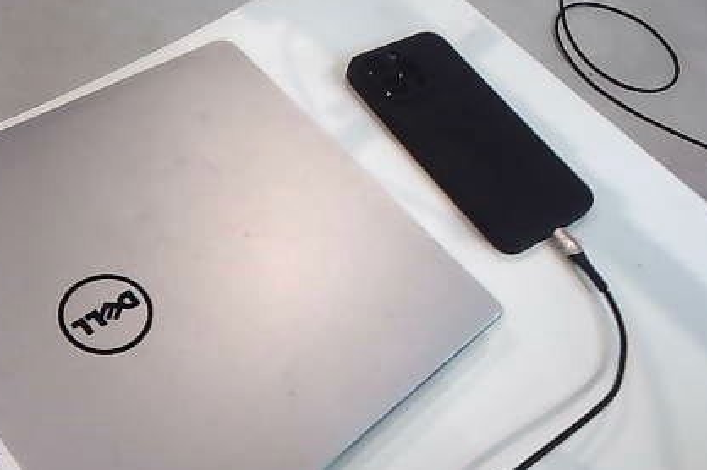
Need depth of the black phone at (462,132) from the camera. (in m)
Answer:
0.463 meters
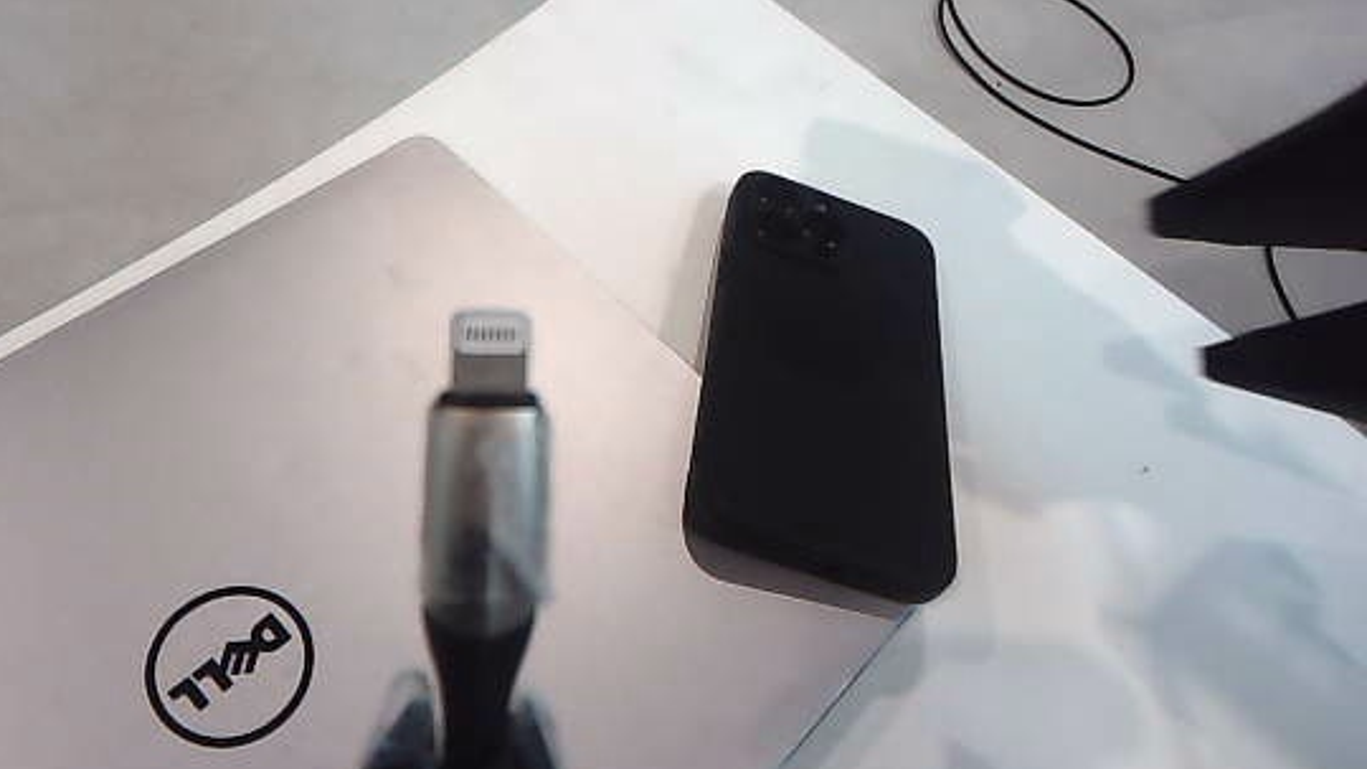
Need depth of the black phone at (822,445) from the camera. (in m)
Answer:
0.351 meters
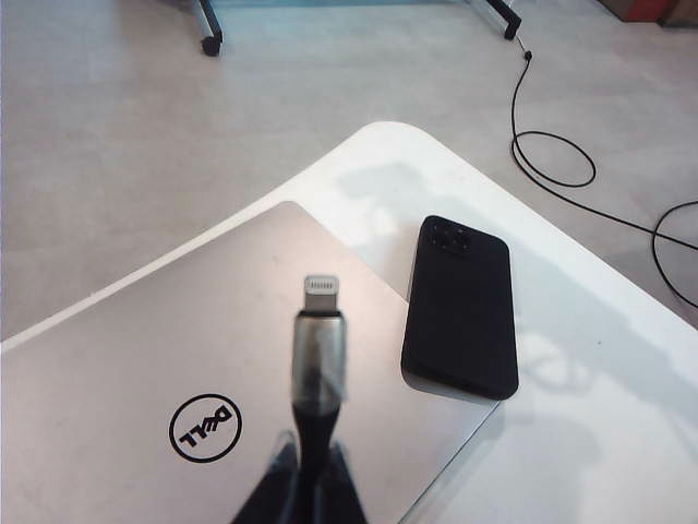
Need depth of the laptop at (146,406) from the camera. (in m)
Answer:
0.290 meters
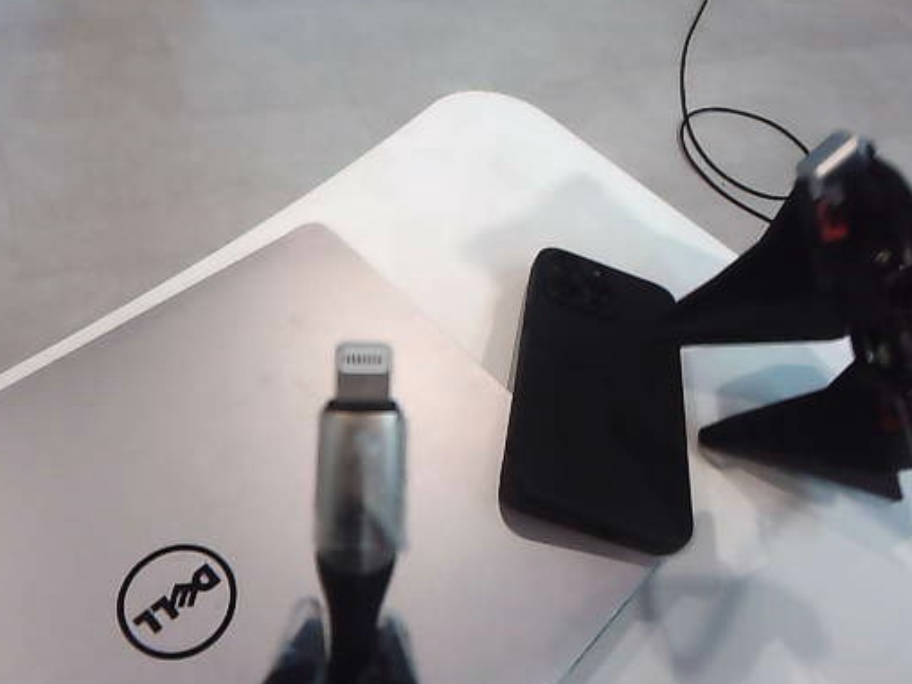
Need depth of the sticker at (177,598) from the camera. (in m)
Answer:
0.289 meters
